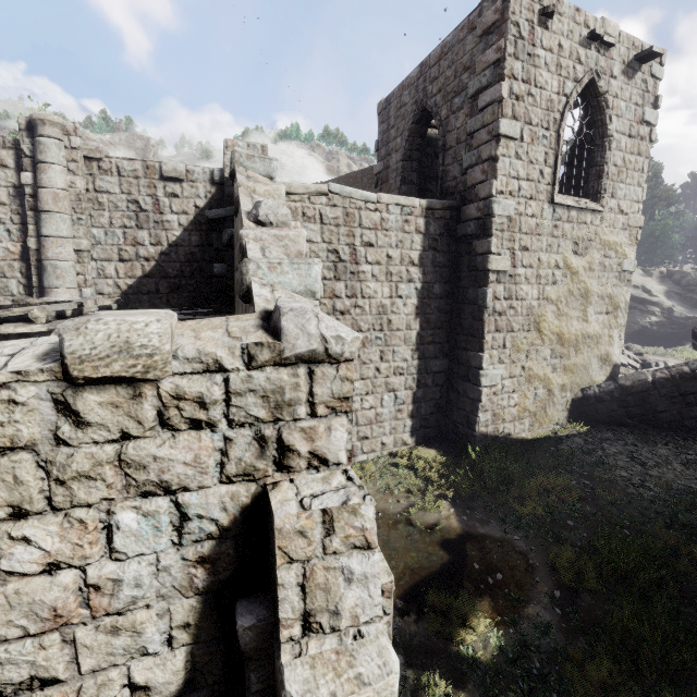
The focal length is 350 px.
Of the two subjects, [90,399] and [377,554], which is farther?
[377,554]

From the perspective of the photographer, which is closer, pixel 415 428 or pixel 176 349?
pixel 176 349

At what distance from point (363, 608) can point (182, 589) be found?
1.50m

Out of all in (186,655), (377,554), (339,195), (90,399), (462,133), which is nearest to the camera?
(90,399)

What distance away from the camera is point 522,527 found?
7.12 m

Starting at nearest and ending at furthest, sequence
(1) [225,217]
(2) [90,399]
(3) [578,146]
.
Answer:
(2) [90,399] → (1) [225,217] → (3) [578,146]

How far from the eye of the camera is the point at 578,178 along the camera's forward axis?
1182 centimetres

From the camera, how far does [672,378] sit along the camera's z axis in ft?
30.9

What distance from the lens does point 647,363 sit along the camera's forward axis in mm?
14656

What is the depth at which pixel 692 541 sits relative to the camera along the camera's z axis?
6.57 meters

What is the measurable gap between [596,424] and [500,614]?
7372mm

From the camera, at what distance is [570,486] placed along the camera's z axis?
812cm

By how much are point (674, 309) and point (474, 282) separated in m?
20.9

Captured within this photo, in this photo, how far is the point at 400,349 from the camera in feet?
30.6

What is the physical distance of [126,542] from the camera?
2.67m

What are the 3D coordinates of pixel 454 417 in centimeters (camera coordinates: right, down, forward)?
(302, 197, 991)

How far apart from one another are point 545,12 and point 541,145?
2.72m

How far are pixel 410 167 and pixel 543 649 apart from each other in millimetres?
12125

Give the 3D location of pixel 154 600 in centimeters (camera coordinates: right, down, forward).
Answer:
(-157, 203, 281)

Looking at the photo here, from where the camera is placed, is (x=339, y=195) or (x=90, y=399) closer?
(x=90, y=399)

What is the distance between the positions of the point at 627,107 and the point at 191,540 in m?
14.0

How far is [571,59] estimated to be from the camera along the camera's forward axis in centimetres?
854

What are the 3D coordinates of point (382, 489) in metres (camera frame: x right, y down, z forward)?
(0.82, 3.35, 8.29)
